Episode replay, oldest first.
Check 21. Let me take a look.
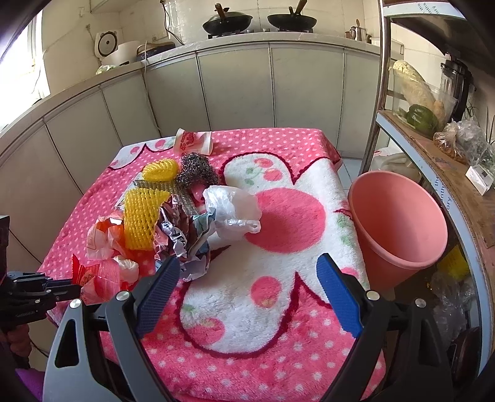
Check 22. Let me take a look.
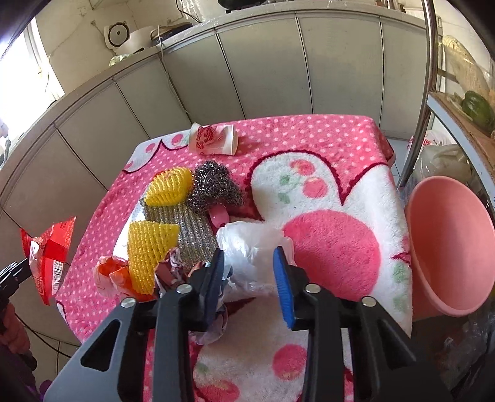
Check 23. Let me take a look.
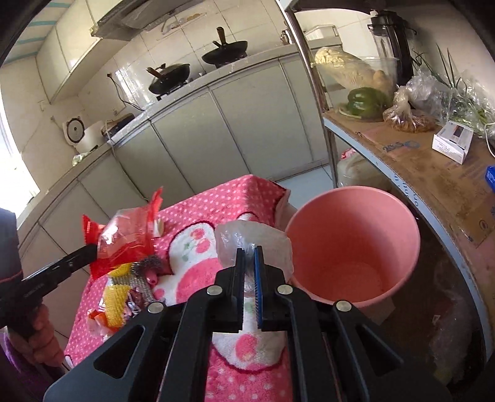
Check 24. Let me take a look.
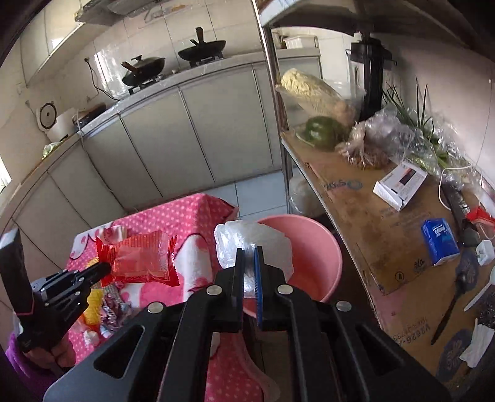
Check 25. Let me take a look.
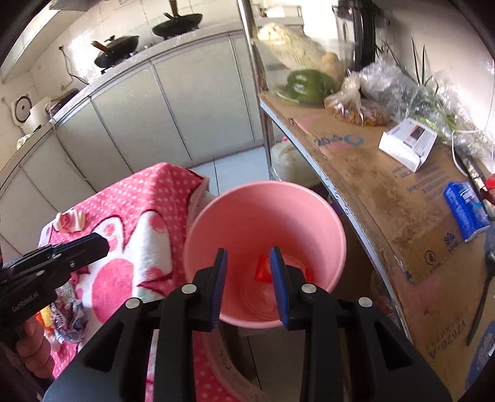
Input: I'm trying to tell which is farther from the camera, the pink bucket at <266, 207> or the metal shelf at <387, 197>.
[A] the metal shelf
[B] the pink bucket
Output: B
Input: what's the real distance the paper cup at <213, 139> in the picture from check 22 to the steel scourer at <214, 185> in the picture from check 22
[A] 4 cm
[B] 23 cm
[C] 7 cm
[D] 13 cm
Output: D
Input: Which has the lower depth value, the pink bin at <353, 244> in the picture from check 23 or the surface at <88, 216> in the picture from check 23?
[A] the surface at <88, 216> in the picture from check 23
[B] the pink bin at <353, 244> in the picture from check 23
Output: B
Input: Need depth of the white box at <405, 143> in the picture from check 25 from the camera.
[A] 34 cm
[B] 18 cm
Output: B
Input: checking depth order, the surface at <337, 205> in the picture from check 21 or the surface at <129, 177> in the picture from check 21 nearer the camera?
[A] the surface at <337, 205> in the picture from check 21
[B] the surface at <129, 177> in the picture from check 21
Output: A
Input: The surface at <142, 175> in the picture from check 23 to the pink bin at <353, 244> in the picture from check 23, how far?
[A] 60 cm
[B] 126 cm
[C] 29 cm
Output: B
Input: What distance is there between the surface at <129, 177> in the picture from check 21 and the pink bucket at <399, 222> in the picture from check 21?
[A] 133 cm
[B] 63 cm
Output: B
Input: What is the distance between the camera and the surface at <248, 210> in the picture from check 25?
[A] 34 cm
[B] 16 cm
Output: A
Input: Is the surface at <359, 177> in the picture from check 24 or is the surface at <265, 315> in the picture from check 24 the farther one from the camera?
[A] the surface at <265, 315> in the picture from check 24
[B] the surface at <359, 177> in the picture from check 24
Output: B
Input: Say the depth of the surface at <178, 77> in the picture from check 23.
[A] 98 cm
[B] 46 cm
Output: A
